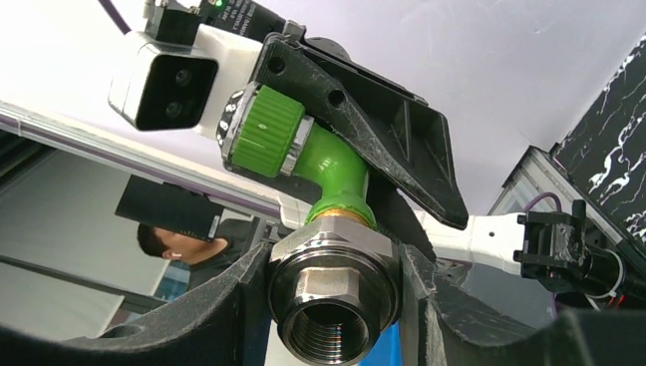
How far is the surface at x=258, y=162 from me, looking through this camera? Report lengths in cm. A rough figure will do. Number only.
19
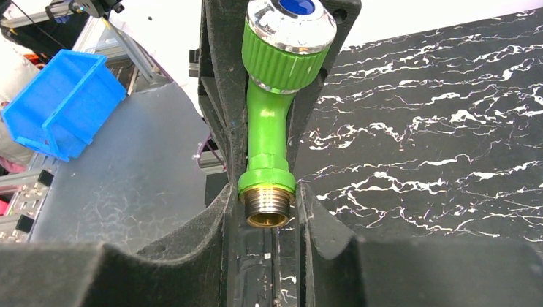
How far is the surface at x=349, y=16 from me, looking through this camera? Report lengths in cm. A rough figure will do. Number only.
15
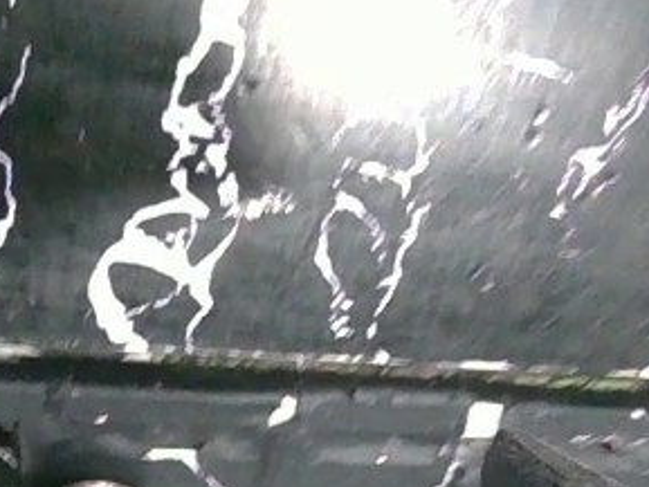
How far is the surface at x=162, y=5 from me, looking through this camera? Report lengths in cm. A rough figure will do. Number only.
18
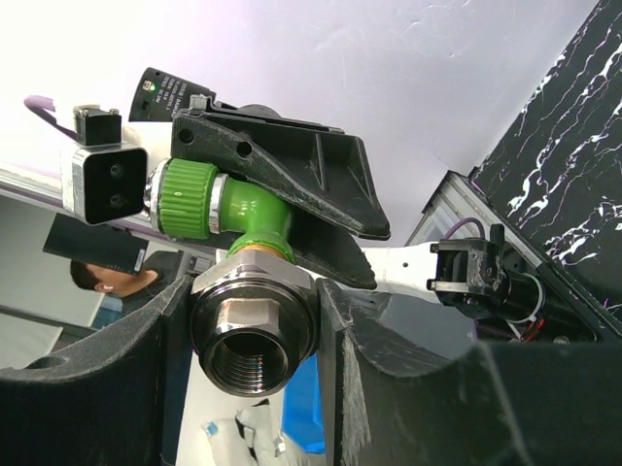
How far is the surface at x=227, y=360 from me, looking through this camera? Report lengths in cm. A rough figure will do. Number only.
12
